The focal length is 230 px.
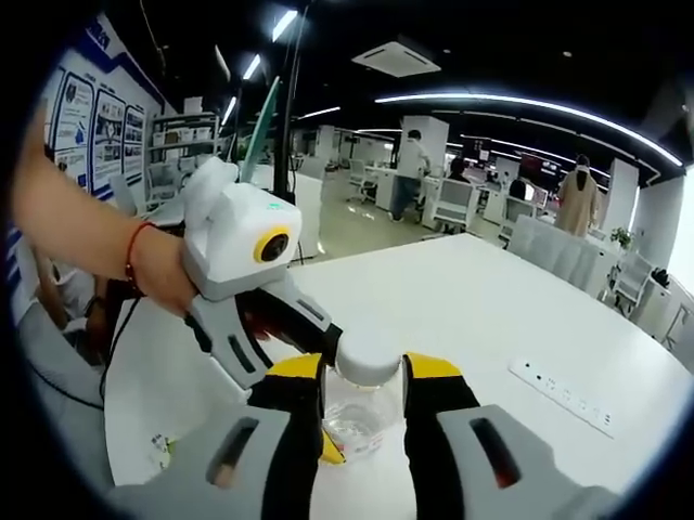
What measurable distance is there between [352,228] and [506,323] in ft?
9.435

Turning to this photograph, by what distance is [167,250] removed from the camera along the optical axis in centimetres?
12.3

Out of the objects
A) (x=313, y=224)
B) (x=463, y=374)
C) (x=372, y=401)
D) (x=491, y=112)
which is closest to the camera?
(x=372, y=401)

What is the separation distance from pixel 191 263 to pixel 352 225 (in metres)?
3.176

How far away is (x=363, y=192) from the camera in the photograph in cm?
463.9

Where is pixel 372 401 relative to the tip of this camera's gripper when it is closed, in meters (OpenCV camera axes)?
(0.004, 0.121, 0.101)

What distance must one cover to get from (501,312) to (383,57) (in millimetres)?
3334

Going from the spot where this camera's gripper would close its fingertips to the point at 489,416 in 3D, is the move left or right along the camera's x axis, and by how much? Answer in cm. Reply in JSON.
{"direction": "right", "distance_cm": 3.0}

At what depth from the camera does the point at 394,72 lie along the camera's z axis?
2719mm

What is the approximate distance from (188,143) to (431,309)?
4.725 metres

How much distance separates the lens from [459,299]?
1.489 ft

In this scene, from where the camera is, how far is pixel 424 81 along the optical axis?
339.3 centimetres

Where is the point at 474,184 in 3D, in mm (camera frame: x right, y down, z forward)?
(1391, -823, 2431)

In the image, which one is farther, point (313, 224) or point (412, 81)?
point (412, 81)

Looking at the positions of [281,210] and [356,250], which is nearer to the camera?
[281,210]

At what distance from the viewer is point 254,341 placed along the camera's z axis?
0.124 m

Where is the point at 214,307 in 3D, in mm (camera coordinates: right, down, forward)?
(-87, 33, 114)

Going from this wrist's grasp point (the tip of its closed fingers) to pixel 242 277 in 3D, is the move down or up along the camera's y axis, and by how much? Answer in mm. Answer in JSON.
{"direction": "up", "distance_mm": 40}

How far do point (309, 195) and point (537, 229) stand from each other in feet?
5.538

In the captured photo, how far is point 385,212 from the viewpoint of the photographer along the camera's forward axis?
162.31 inches

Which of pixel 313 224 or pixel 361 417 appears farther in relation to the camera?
pixel 313 224

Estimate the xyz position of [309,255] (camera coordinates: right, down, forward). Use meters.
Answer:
(-0.474, 0.024, 2.149)

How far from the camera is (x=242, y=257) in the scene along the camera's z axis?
0.378 feet

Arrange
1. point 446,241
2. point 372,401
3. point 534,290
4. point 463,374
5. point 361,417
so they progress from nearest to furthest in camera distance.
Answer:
point 361,417
point 372,401
point 463,374
point 534,290
point 446,241

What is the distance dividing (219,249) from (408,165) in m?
3.680

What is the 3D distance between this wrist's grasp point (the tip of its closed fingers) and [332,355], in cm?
6.3

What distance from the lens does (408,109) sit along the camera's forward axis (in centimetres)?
466.4
